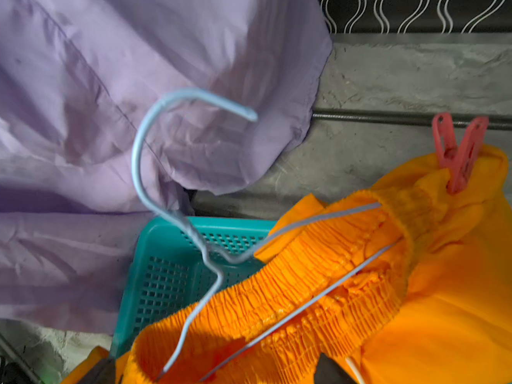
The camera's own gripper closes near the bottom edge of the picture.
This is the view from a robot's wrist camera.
In the wrist view, how should the gripper be shifted to sit in line with the red clothespin, in inches?

6.5 in right, then 1.9 in up

How far ahead of your fingertips is the red clothespin, counting only the way the gripper faces, in inches?

4.7 in

